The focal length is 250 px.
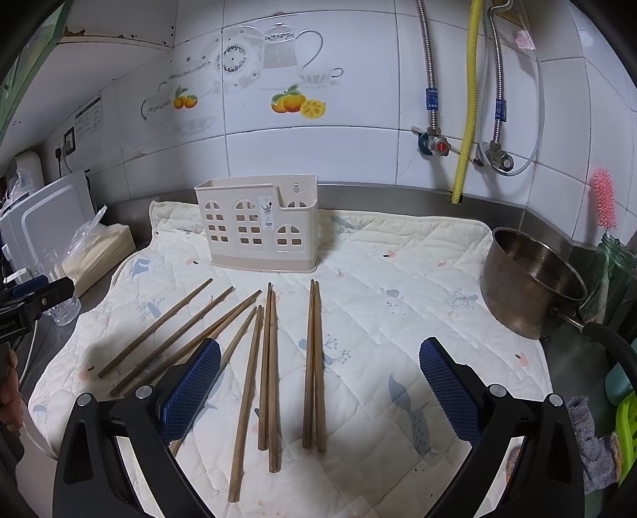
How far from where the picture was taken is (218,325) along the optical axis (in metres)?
0.286

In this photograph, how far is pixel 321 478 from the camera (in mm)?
135

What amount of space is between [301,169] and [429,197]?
0.809 ft

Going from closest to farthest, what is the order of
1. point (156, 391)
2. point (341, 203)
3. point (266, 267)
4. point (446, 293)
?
point (156, 391) → point (446, 293) → point (266, 267) → point (341, 203)

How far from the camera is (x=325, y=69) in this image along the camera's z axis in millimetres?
342

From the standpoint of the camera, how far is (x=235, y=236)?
0.373 metres

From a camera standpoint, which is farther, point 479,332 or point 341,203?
point 341,203

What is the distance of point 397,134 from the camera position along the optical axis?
1.276ft

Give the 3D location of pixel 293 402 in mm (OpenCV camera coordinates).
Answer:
(-23, 133, 200)

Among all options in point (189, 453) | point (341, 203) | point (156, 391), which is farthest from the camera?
point (341, 203)

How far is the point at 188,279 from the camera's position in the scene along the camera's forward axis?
1.234 ft

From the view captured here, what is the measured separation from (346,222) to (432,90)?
0.292 meters

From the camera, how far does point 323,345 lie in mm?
263

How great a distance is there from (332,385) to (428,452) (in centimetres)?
11.5

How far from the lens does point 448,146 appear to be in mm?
321

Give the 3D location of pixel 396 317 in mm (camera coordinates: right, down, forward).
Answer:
(100, 74, 296)

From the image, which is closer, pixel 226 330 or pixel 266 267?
pixel 226 330

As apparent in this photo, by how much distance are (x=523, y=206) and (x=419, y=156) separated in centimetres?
27.0

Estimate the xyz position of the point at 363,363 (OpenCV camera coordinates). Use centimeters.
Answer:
(4.8, 10.8, 23.8)

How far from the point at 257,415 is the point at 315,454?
6.5 cm

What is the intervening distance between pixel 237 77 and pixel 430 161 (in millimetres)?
402

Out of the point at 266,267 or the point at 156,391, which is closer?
the point at 156,391

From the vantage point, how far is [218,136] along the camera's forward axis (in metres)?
0.425
